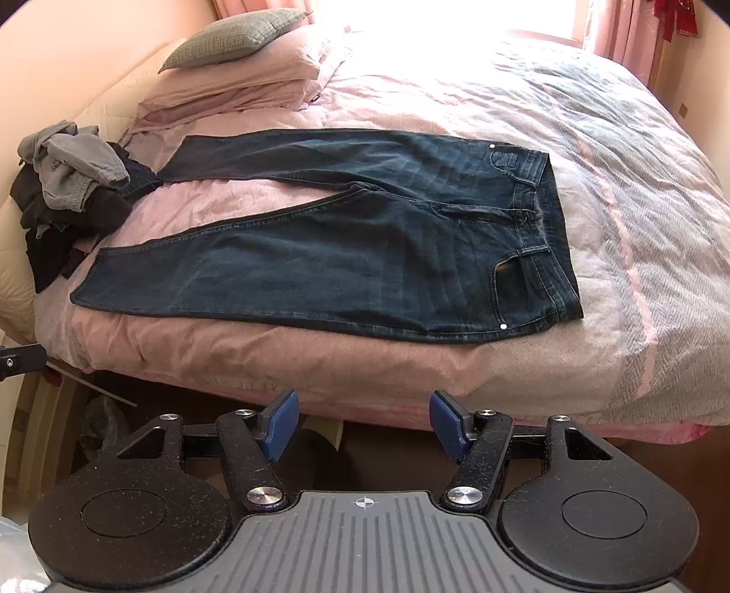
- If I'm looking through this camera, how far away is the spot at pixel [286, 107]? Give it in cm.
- 81.9 cm
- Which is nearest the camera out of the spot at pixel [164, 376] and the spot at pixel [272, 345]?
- The spot at pixel [272, 345]
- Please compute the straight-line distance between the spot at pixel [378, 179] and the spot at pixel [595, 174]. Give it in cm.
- 47.0 cm
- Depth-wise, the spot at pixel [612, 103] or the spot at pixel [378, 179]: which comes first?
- The spot at pixel [378, 179]
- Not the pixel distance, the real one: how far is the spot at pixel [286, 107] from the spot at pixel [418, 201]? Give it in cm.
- 58.6 cm
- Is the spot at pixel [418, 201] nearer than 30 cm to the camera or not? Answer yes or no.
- No
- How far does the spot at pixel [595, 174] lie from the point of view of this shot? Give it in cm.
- 54.7 cm
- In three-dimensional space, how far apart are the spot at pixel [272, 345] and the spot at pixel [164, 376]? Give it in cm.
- 27.4 cm
